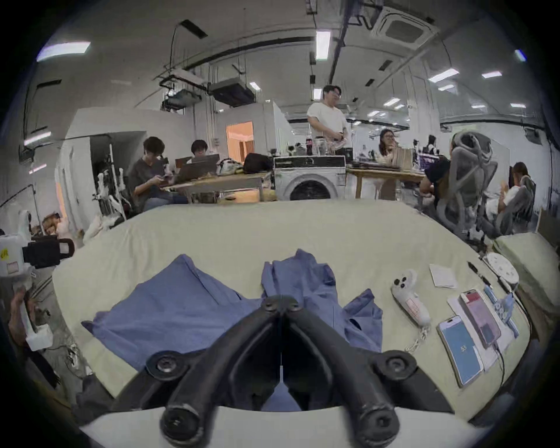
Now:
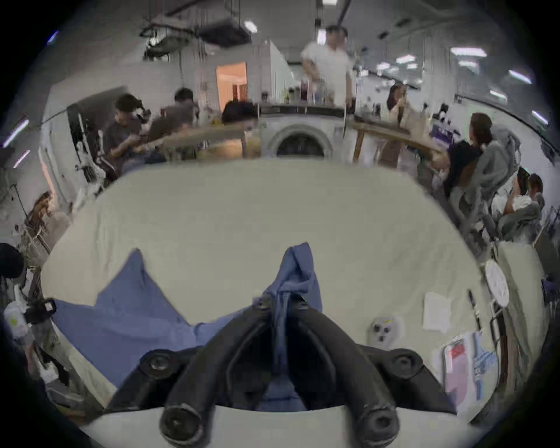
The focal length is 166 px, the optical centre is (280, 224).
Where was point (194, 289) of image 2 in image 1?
[245, 279]
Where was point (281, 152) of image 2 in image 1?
[293, 198]
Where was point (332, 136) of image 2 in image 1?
[336, 181]
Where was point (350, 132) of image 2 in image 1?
[350, 177]
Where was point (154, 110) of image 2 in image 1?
[171, 160]
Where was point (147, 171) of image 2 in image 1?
[174, 208]
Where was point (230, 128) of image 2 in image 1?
[251, 176]
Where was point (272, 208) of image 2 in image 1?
[298, 231]
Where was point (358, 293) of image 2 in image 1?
[375, 272]
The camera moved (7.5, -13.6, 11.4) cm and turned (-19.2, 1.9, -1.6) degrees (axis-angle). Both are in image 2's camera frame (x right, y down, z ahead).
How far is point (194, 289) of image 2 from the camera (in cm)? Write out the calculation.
Match in image 1: (245, 279)
Lens distortion: too large to triangulate
Depth by eye: about 29.9 cm
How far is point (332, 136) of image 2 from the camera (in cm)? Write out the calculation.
Match in image 1: (336, 181)
Lens distortion: too large to triangulate
Depth by eye: about 99.5 cm
